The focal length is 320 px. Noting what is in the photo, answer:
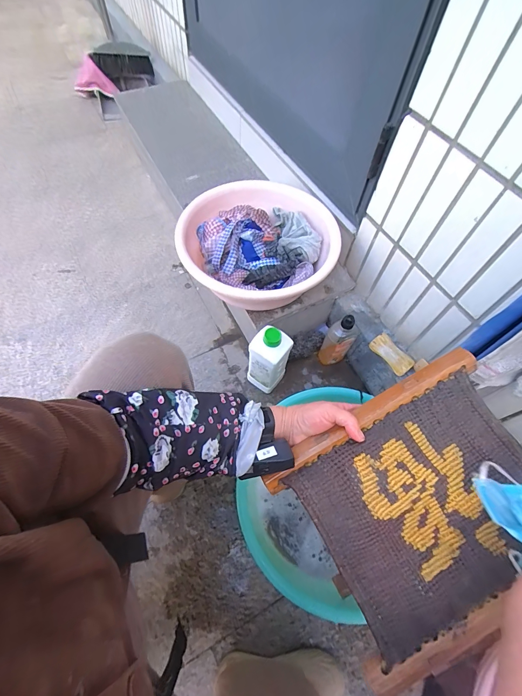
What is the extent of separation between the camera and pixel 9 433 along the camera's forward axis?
21.9cm

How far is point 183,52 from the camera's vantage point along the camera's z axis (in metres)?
1.177

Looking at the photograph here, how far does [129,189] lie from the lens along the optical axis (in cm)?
117.9

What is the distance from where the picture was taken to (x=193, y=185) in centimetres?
104.2

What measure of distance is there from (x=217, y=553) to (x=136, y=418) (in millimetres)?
522

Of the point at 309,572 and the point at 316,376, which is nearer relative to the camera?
the point at 309,572

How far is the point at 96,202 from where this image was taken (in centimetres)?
117.0

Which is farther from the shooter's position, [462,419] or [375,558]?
[462,419]

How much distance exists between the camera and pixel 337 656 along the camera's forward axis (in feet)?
2.055

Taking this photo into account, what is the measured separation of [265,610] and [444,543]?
1.531 ft

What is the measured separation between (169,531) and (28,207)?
3.957ft

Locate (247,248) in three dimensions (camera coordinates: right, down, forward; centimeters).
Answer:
(-3.1, -23.4, 75.5)

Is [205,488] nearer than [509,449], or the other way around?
[509,449]

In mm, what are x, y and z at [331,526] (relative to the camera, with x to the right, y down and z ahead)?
(85, 215, 380)

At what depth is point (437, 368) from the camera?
0.447 meters

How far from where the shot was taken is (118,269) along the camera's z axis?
1.048m

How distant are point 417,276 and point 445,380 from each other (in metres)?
0.315

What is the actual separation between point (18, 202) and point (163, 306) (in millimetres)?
733

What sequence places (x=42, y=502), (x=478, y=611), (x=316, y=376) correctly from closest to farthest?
(x=42, y=502)
(x=478, y=611)
(x=316, y=376)

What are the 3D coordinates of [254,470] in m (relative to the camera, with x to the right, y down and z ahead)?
(-0.008, 0.151, 0.390)

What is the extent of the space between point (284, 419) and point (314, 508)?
116 millimetres

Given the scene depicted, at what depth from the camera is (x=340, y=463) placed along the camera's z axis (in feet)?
1.345

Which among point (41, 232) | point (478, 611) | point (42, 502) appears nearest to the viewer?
point (42, 502)
